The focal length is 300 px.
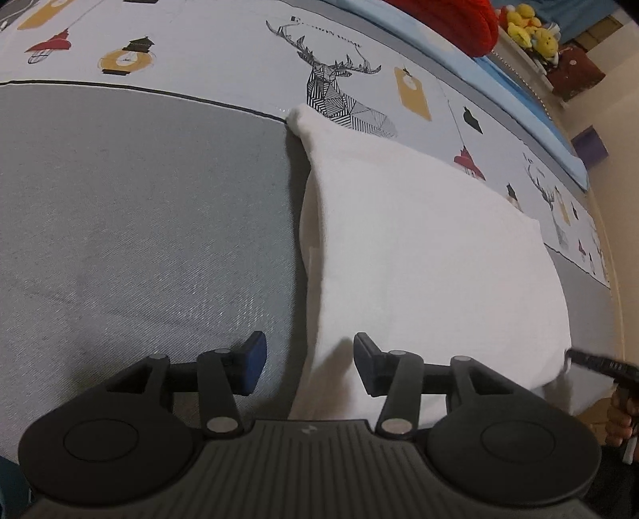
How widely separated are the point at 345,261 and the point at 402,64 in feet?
1.50

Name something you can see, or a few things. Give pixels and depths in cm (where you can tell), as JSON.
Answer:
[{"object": "grey bed cover", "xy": [139, 239], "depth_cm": 18.1}, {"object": "white folded garment", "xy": [418, 247], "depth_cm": 20.7}, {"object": "red cloth", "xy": [451, 20]}]

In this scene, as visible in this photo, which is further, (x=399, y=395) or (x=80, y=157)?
(x=80, y=157)

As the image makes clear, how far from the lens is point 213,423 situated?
2.38 inches

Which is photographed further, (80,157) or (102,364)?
(80,157)

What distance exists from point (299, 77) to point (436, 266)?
0.26 meters

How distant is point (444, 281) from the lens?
0.21 m

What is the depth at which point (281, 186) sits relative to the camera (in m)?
0.24

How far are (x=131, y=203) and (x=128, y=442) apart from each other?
0.606 feet

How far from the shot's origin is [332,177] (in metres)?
0.20

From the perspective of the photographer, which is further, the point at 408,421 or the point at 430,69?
the point at 430,69

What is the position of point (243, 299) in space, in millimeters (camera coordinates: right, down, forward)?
(-47, 22, 201)

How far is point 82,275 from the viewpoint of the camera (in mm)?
156

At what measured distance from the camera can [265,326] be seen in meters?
0.20

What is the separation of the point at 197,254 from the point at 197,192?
0.164ft

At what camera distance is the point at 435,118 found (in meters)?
0.40

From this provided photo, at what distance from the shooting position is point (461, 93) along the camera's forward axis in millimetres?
508

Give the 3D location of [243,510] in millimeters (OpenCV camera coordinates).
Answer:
(-12, 41, 37)
